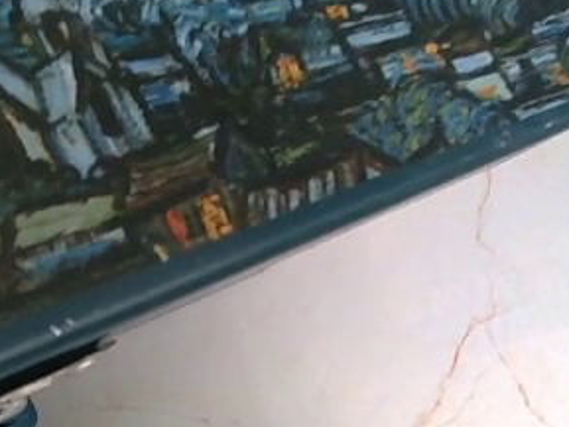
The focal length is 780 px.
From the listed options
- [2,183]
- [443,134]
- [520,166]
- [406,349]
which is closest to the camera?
[2,183]

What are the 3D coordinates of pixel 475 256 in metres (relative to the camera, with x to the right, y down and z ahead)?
(0.044, 0.010, 0.190)

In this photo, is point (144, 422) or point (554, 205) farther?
point (554, 205)

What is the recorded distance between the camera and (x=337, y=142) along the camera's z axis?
0.074 m

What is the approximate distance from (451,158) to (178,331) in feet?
0.244

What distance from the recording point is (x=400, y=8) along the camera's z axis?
8.5cm

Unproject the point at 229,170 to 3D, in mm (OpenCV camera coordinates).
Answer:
(-5, -4, 66)

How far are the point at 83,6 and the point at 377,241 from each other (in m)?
0.119

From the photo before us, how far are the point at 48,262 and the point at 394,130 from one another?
0.129ft

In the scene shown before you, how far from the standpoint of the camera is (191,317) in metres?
0.144

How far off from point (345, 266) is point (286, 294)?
0.017m

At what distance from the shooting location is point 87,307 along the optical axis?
54mm

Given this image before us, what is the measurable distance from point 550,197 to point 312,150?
0.506 ft

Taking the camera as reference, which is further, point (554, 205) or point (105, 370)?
point (554, 205)

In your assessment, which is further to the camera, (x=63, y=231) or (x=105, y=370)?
(x=105, y=370)

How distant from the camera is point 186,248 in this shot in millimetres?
61

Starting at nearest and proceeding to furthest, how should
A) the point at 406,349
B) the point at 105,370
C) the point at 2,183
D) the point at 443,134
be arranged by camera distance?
the point at 2,183 < the point at 443,134 < the point at 105,370 < the point at 406,349

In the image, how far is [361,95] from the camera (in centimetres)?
7.8

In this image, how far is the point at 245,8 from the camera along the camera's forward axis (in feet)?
0.241

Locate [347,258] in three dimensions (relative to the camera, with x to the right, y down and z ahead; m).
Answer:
(0.013, 0.010, 0.169)

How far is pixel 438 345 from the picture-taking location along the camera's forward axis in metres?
0.174

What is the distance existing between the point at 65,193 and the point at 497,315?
14.9 cm

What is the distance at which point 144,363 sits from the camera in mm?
135
